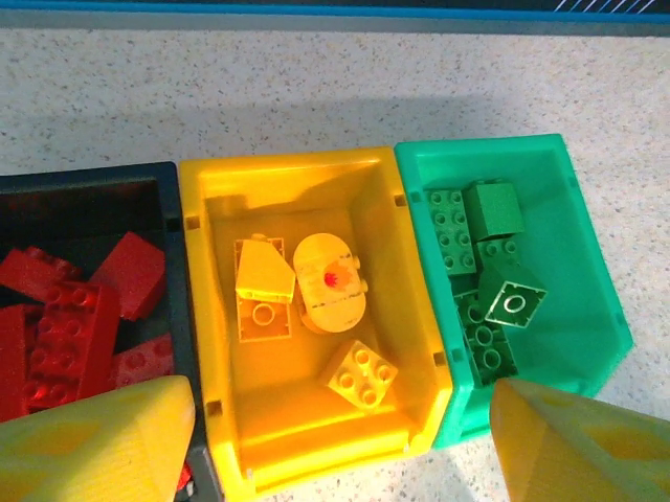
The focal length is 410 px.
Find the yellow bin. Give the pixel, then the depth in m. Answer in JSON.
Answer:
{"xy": [283, 169], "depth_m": 0.220}

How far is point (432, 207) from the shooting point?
29.6cm

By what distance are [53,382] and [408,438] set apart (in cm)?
19.2

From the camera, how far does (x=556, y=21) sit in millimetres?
422

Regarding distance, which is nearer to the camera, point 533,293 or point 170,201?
point 170,201

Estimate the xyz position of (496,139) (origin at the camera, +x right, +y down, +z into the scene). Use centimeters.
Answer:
(10.2, -7.0, 25.5)

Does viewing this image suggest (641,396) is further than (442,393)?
Yes

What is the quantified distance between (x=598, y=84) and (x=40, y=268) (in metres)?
0.487

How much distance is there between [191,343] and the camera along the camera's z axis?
0.188 m

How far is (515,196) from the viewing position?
30.0 cm

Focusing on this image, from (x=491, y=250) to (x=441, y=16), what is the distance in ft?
0.773

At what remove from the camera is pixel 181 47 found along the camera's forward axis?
312 millimetres

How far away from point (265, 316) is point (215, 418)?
7.3 cm

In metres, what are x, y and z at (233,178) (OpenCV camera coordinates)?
(-0.054, -0.039, 0.218)

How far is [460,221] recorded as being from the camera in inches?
11.74

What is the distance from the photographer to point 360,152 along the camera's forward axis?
0.763 ft

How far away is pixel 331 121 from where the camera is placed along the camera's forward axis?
323 millimetres

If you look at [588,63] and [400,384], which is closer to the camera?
[400,384]
